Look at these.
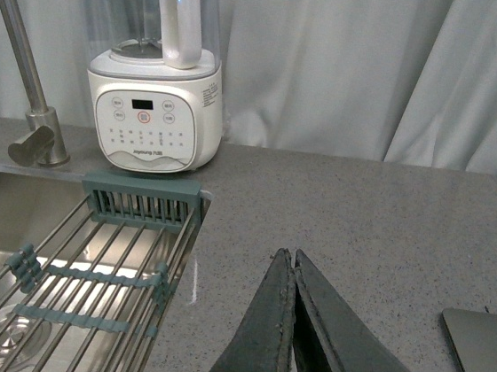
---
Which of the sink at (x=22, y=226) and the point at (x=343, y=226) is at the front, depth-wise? The point at (x=343, y=226).
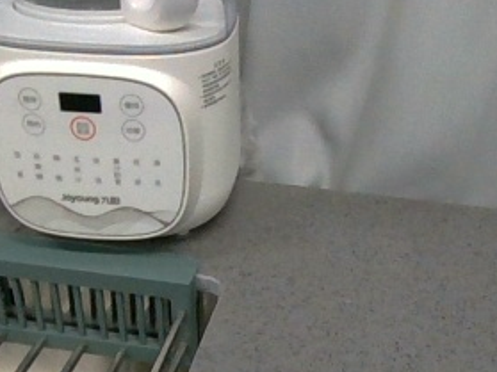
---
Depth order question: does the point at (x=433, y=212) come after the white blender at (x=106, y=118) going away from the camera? Yes.
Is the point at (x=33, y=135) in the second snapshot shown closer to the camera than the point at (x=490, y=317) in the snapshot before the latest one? No.
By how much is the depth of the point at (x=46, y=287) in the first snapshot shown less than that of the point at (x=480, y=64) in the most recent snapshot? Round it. 0.13 m.
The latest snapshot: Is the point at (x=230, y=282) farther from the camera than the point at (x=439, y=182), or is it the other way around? The point at (x=439, y=182).
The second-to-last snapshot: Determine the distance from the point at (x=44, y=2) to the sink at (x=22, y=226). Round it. 0.42 m.
